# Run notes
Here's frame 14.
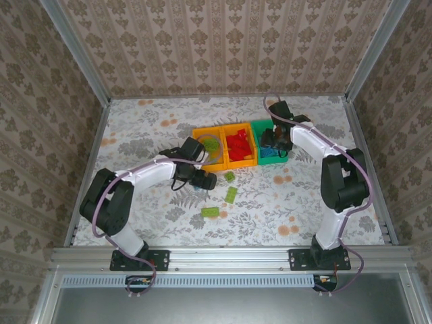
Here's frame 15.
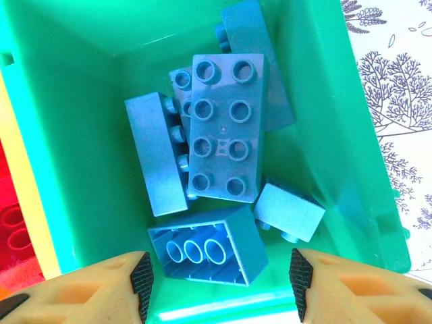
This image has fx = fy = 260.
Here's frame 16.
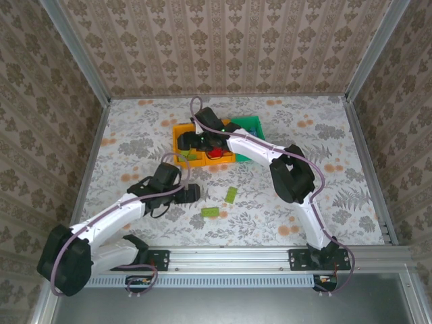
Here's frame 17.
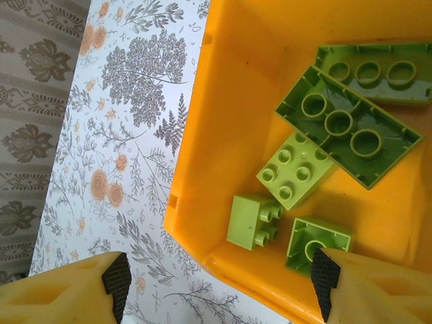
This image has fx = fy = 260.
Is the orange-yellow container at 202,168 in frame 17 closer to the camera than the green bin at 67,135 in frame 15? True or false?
False

